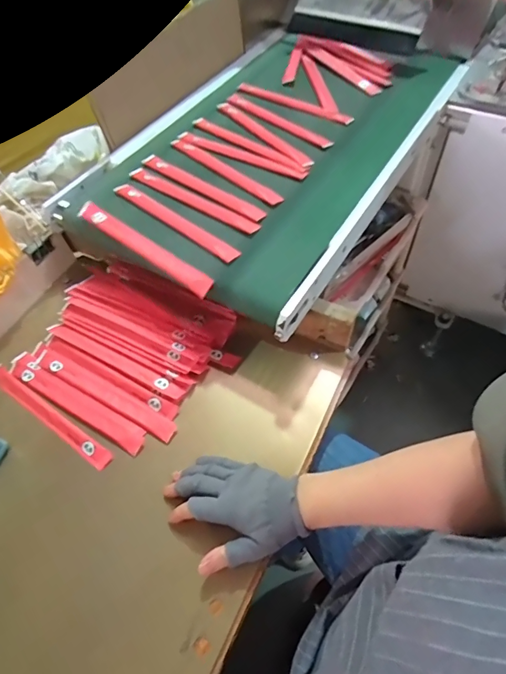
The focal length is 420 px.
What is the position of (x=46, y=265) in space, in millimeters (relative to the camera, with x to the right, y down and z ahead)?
(-329, -114, 668)

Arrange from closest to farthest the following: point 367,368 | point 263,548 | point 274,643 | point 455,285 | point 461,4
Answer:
1. point 263,548
2. point 274,643
3. point 461,4
4. point 455,285
5. point 367,368

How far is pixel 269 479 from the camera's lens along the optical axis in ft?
1.525

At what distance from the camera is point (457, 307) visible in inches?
41.14

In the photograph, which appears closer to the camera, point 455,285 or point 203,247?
point 203,247

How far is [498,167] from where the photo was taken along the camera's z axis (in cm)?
76.3

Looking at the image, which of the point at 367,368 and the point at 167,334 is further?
the point at 367,368

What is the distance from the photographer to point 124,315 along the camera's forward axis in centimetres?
61.6

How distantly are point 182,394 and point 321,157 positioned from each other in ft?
1.391

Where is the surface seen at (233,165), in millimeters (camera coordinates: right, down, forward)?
(-31, -267, 656)

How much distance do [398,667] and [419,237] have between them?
907mm

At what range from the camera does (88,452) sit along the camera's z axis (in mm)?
526

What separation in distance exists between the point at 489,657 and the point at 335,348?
42.4 centimetres

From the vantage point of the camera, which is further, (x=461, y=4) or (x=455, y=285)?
(x=455, y=285)

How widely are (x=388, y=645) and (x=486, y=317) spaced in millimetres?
944

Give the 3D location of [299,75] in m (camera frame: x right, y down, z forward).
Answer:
(0.087, -0.494, 0.794)

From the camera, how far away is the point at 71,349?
606mm

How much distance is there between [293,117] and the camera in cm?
72.1

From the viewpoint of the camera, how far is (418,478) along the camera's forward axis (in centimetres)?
37.9

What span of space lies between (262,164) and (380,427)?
26.80 inches

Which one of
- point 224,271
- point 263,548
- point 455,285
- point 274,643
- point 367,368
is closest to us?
point 263,548

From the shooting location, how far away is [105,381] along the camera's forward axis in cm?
57.6

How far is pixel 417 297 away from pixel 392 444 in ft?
1.252
